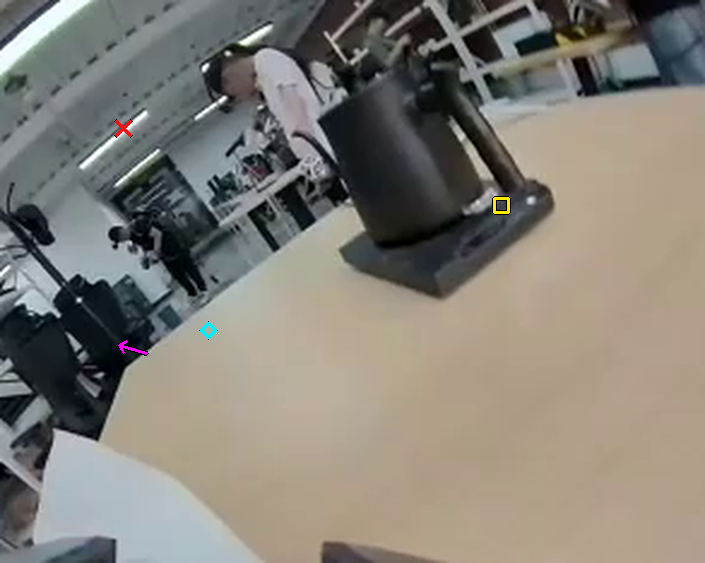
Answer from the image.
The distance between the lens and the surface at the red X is 4.06 metres.
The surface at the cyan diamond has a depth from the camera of 0.60 metres.
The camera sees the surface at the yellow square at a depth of 0.36 metres.
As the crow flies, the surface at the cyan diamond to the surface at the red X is 4.83 metres.
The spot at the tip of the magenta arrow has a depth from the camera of 1.65 metres.
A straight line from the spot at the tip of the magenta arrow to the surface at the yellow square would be 1.92 metres long.
